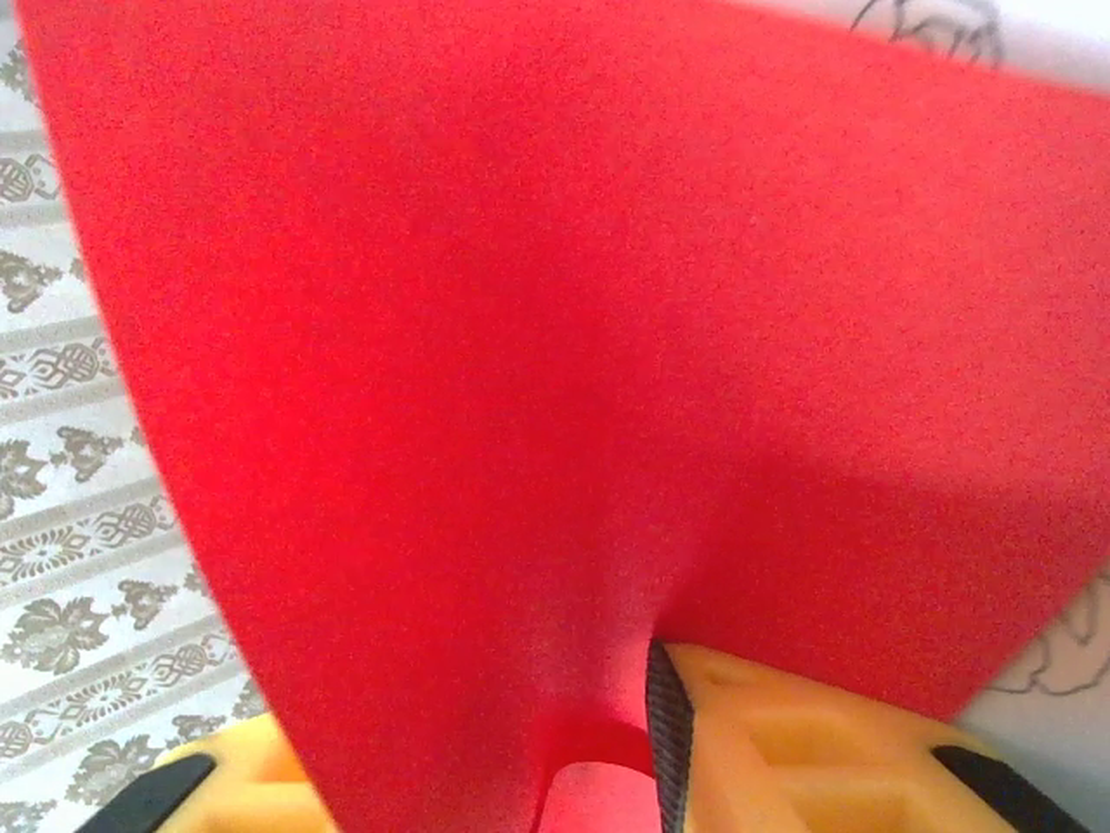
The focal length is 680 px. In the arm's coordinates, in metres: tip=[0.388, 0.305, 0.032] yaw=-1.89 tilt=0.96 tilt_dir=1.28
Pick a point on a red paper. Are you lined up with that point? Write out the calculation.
Red paper: at (672, 264)
Spot straight below the gripper: (576, 669)
Error right in the image ~ 0.009 m
Error up in the image ~ 0.057 m
Image right, in the arm's axes = (cos(yaw), sin(yaw)) = (cos(-1.89), sin(-1.89)) = (-0.314, -0.949)
Image up, in the arm's axes = (-sin(yaw), cos(yaw)) = (0.949, -0.314)
Move = error right * image right + error up * image up = 0.009 * (-0.314, -0.949) + 0.057 * (0.949, -0.314) = (0.051, -0.026) m
New position = tip + move = (0.388, 0.305) + (0.051, -0.026) = (0.439, 0.279) m
Length of the move = sqrt(0.051**2 + (-0.026)**2) = 0.057 m
Lined up (within 0.02 m)? 0.057 >= 0.02, so no
